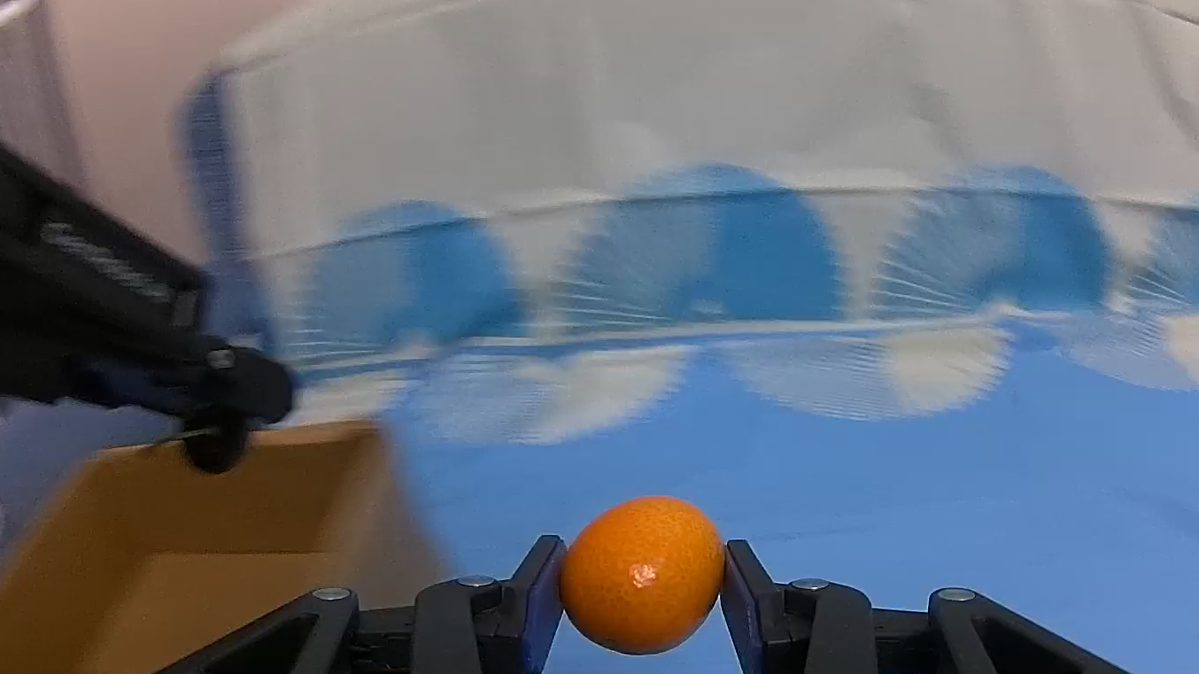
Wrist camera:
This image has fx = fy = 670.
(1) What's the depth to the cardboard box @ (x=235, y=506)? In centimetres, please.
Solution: Maybe 40.0 centimetres.
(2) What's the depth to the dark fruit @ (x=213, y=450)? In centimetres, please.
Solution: Maybe 16.6 centimetres.
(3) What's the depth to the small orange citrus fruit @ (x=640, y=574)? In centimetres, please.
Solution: Maybe 12.5 centimetres.
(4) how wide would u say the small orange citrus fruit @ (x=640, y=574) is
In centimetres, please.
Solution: About 3.1 centimetres across.
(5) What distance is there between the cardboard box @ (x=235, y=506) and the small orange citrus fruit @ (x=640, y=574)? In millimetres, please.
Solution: About 400 millimetres apart.
